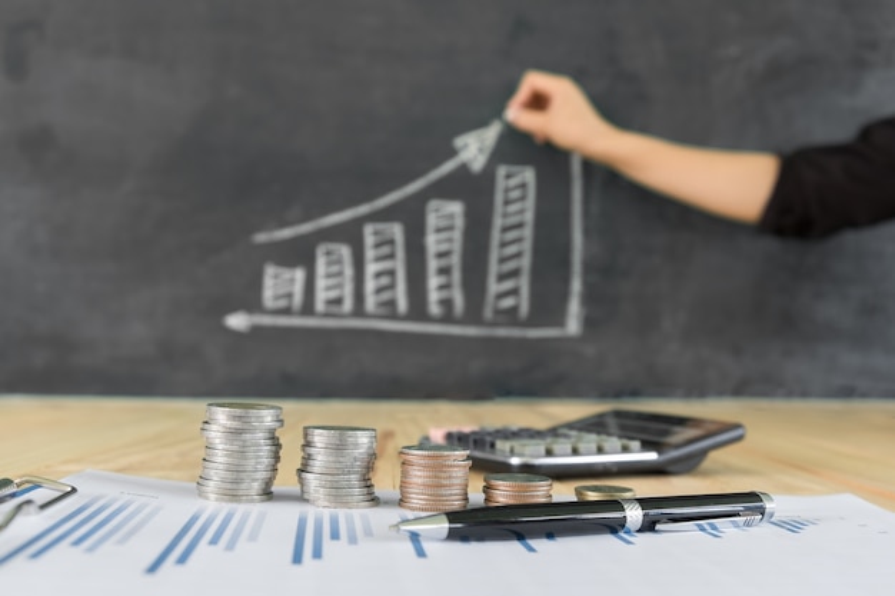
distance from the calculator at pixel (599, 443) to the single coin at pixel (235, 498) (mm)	166
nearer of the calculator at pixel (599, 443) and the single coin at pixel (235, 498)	single coin
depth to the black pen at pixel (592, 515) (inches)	19
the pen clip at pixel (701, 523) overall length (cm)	4
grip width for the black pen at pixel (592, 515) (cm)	1
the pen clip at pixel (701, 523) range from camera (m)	0.51
